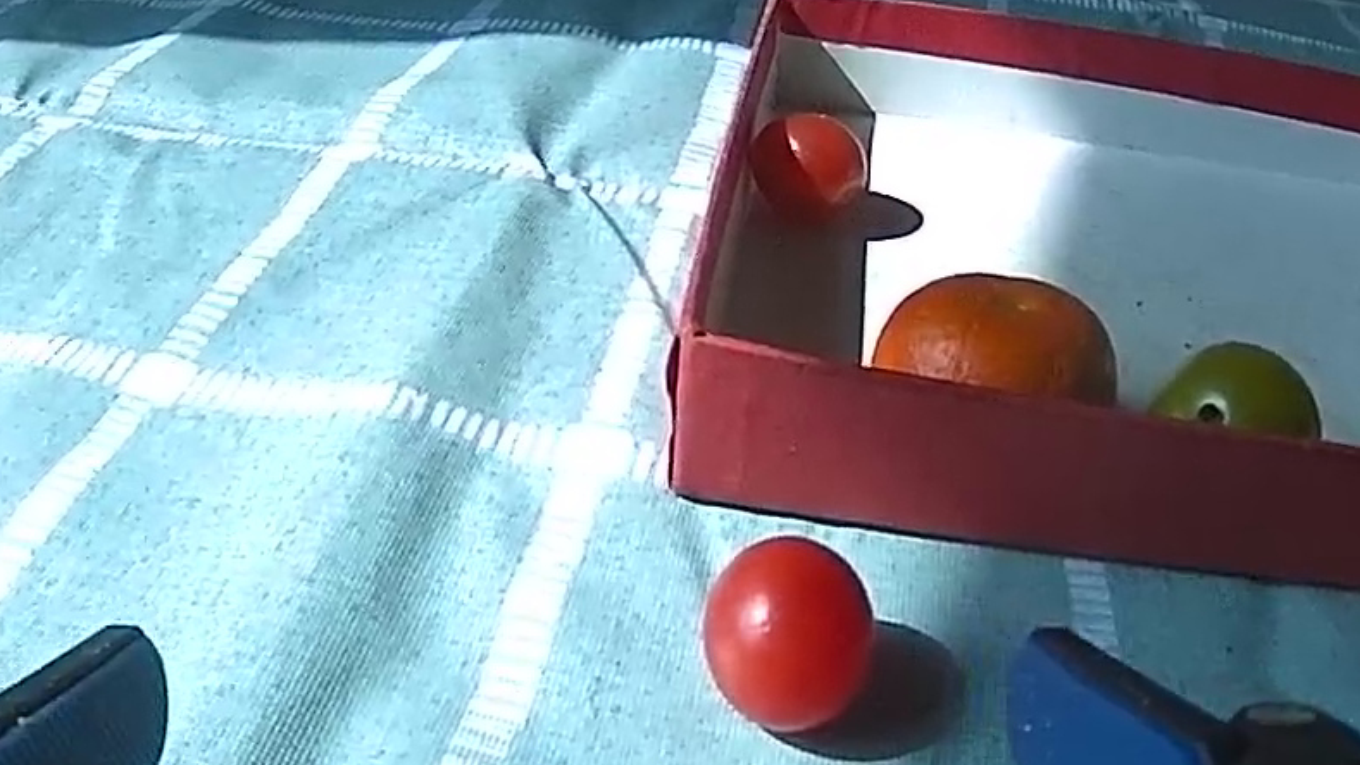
gripper aperture needed for the small red tomato at [792, 614]? Tell me briefly. -> 0.9 in wide.
Which is closer: the small red tomato at [792, 614], the red shallow box? Tell me briefly. -> Looks like the small red tomato.
Say how far the red shallow box at [1212, 193] is from the small red tomato at [792, 614]. Tell me briefly. -> That's roughly 9.1 in.
